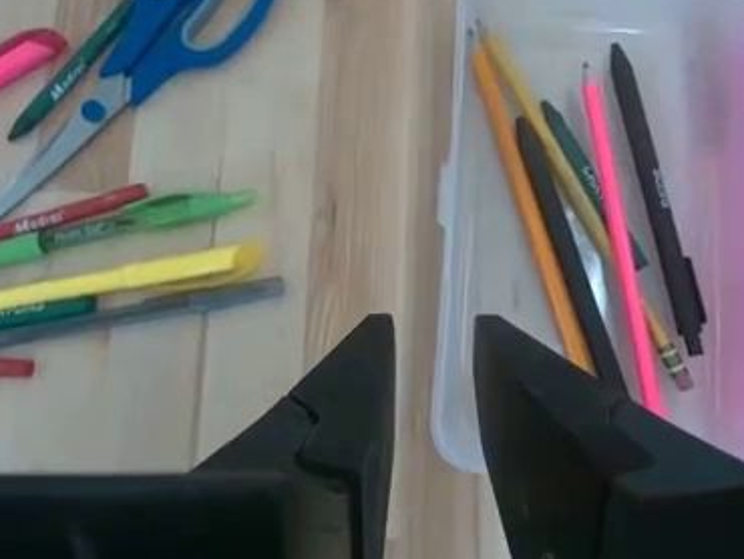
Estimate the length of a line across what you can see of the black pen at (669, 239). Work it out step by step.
Actual span ≈ 14.5 cm
Edge pixels: (618, 45), (699, 352)
Apparent span = sqrt((699 - 618)^2 + (352 - 45)^2) = 318 px
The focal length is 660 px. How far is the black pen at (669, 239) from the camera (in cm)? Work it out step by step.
Distance = focal length * actual span / apparent span = 660 * 14.5 / 318 = 30.1 cm
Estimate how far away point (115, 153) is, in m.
0.308
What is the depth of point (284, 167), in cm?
30.6
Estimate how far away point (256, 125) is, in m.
0.310
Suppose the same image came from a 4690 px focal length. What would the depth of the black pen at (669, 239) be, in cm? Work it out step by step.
Distance = focal length * actual span / apparent span = 4690 * 14.5 / 318 = 213.9 cm
